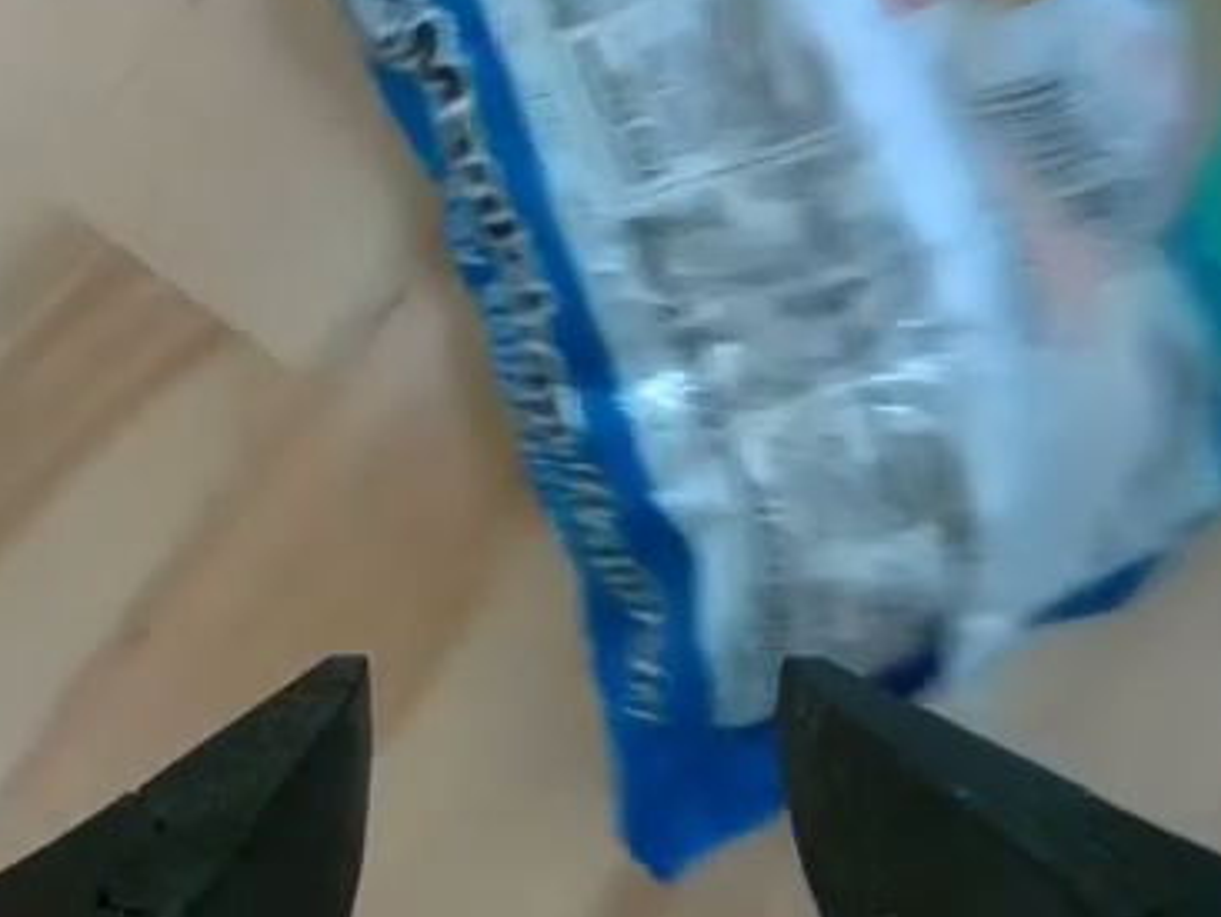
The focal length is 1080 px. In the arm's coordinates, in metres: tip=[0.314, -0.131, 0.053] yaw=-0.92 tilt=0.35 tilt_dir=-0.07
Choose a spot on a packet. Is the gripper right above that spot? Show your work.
Packet: pixel (792, 121)
Spot straight below the gripper: (462, 609)
Error right in the image ≈ 0.028 m
Error up in the image ≈ 0.062 m
Image right, in the arm's axes = (cos(yaw), sin(yaw)) = (cos(-0.92), sin(-0.92)) = (0.606, -0.796)
Image up, in the arm's axes = (-sin(yaw), cos(yaw)) = (0.796, 0.606)
Move = error right · image right + error up · image up = 0.028 · (0.606, -0.796) + 0.062 · (0.796, 0.606) = (0.066, 0.015) m
Goal = tip + move = (0.314, -0.131) + (0.066, 0.015) = (0.380, -0.116) m
Distance to move = √(0.066² + 0.015²) = 0.068 m
Lined up (within 0.02 m)? 0.068 ≥ 0.02, so no
